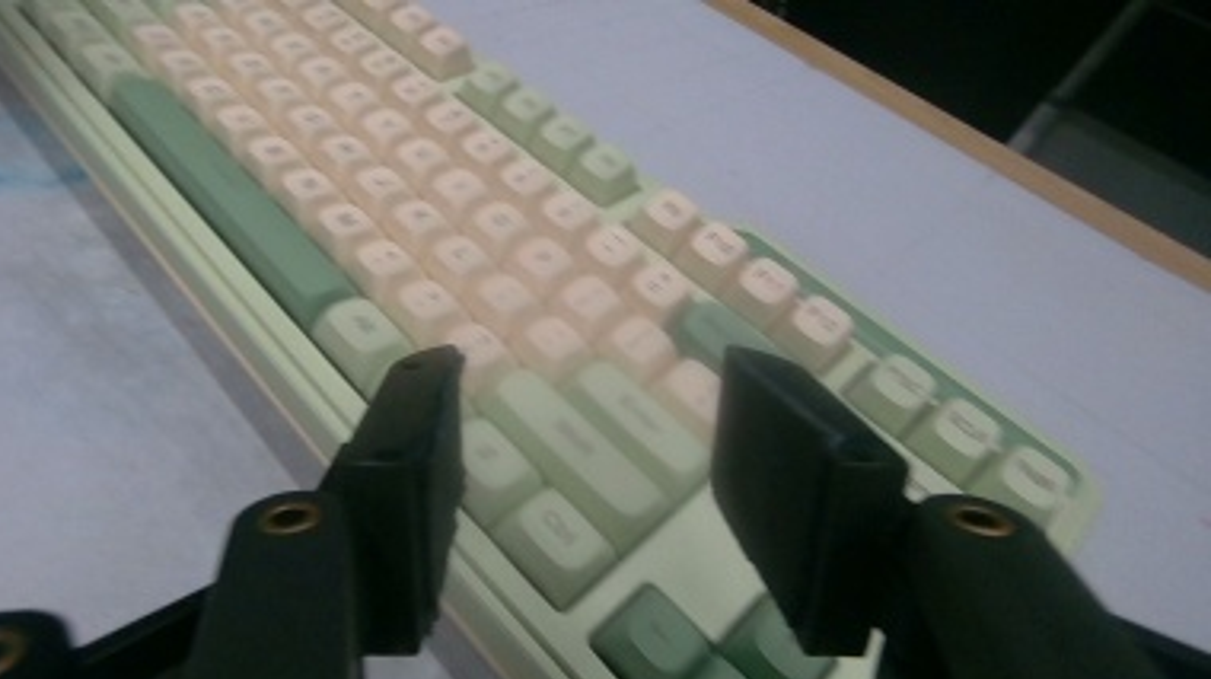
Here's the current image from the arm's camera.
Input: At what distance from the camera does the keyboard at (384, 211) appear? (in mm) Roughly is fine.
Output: 205
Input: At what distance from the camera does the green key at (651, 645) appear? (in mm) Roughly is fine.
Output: 135
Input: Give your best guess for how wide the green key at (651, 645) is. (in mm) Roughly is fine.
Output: 17
